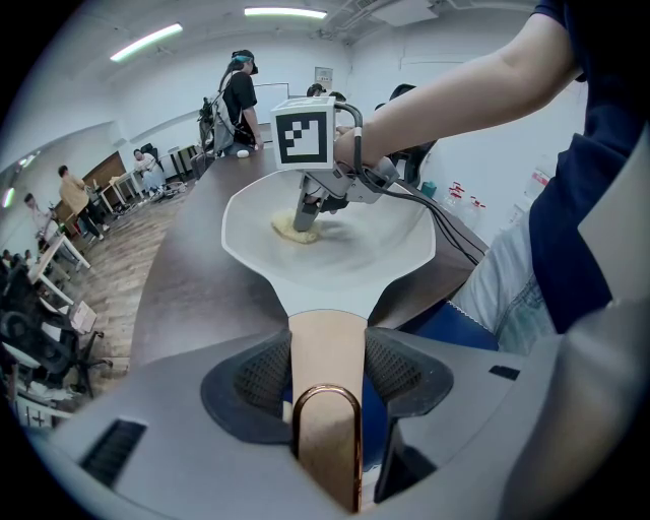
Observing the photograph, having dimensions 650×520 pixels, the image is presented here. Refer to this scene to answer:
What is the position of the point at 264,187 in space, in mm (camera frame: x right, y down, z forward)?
(-117, -132, 266)

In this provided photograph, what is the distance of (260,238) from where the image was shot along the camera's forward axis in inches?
9.60

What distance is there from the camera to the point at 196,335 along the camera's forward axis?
16.9 centimetres

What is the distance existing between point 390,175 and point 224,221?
231 millimetres

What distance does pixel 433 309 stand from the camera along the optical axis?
0.235 meters

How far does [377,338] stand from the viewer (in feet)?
0.261

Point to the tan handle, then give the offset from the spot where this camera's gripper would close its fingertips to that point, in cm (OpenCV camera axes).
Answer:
(328, 332), offset (-0.7, -0.6, -2.1)

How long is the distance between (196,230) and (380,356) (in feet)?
1.461

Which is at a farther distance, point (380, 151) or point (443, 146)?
point (443, 146)

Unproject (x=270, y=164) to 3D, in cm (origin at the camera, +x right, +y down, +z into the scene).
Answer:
(-26.6, -44.4, 64.6)

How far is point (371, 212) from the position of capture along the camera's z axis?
12.58 inches

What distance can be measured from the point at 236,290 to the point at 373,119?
30.5cm

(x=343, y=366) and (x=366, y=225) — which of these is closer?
(x=343, y=366)

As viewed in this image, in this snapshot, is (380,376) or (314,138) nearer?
(380,376)

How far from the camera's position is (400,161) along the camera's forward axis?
113.4 centimetres

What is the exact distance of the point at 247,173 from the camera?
22.34 inches

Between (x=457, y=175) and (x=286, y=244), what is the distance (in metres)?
2.828

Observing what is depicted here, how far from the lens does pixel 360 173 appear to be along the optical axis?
15.6 cm
